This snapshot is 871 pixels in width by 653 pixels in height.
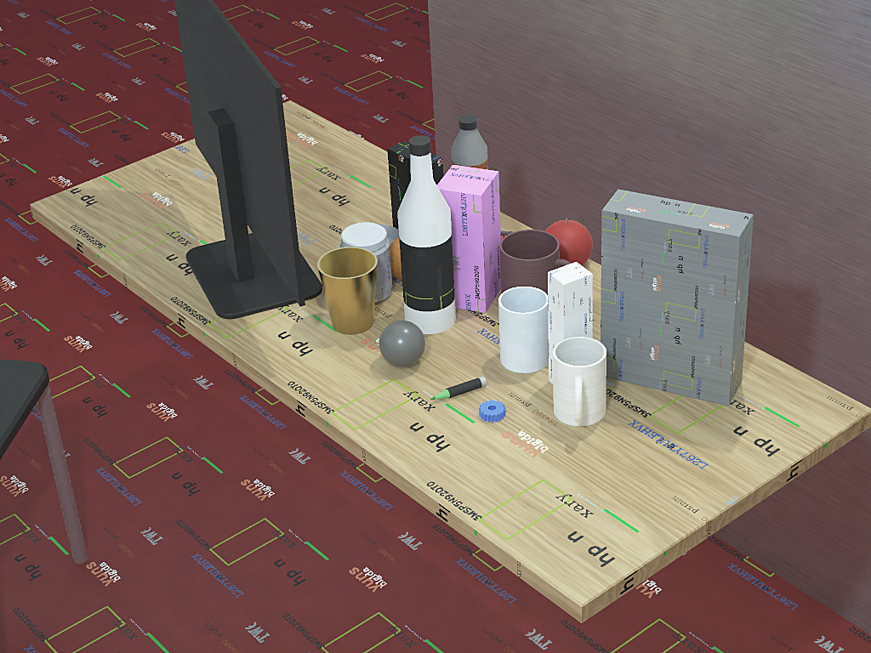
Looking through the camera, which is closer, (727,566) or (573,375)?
(573,375)

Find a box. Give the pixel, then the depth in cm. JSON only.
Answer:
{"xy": [474, 235], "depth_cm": 237.5}

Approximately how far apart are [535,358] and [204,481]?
50.89 inches

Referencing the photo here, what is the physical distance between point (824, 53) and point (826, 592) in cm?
104.5

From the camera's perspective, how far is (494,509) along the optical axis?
2.07m

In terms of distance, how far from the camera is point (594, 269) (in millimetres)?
2534

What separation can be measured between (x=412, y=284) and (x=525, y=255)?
203mm

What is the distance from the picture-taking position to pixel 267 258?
101.84 inches

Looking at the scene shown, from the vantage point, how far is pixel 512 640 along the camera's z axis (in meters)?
2.98

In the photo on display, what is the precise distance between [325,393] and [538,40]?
1.00 meters

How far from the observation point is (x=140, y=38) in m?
5.30

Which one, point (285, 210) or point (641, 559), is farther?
point (285, 210)

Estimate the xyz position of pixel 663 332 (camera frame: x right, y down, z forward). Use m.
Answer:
(0.309, 0.007, 2.209)

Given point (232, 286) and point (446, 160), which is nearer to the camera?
point (232, 286)

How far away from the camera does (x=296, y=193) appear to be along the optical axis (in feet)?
9.11

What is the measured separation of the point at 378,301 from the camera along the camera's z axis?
247.7 centimetres

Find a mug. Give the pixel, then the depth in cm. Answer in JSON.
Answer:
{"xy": [579, 381], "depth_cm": 214.8}

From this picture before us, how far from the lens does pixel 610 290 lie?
2211 mm

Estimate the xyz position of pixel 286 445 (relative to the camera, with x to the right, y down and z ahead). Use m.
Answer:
(-0.319, 0.254, 3.491)
